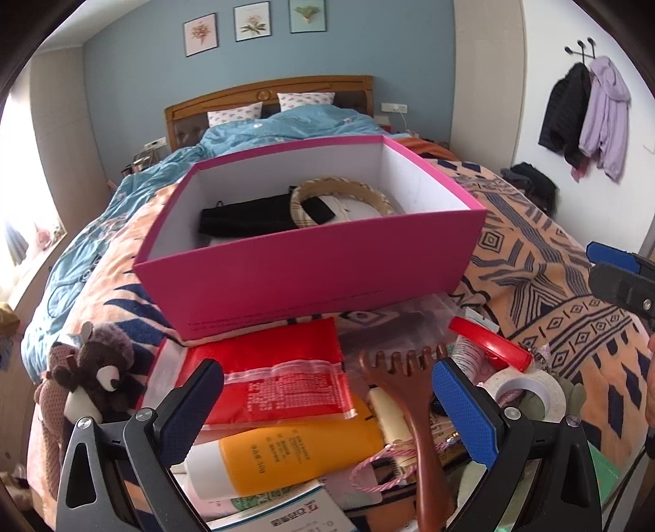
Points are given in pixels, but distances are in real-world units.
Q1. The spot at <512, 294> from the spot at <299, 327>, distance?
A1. Approximately 24.4 centimeters

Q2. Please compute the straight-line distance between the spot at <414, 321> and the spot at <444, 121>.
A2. Approximately 231.6 centimeters

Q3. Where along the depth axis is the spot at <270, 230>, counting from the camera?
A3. Approximately 31.4 centimeters

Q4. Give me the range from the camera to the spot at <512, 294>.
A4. Approximately 24.2 centimeters

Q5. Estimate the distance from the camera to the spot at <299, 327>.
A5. Approximately 20.6 centimeters

